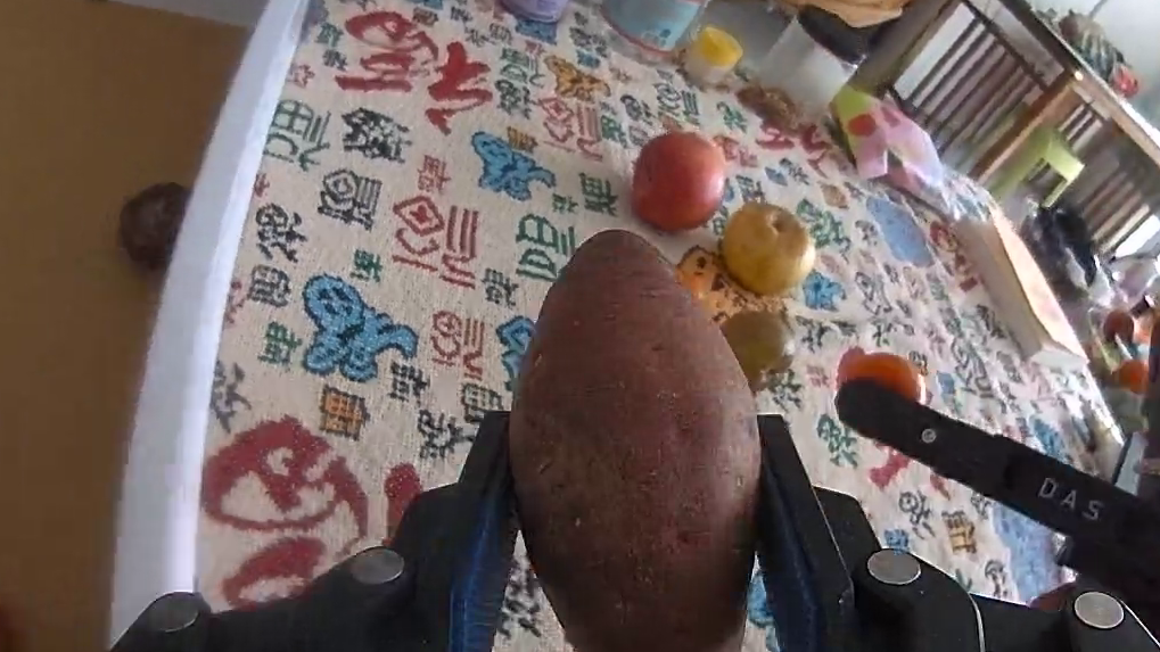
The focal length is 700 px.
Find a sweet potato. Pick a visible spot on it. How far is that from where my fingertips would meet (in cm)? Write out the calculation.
Where the fingertips would meet: pixel (628, 435), depth ≈ 13.1 cm
Sweet potato: pixel (635, 431), depth ≈ 9.4 cm
Forward = object depth - fingertip depth = 9.4 - 13.1 = -3.7 cm
Right of the fingertips ≈ 0.1 cm
Down from the fingertips ≈ -1.0 cm
Straight-line distance = √(forward² + right² + down²) = √((-3.7)² + 0.1² + (-1.0)²) = 3.8 cm
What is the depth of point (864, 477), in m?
0.435
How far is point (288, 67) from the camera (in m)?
0.419
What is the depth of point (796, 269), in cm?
48.3
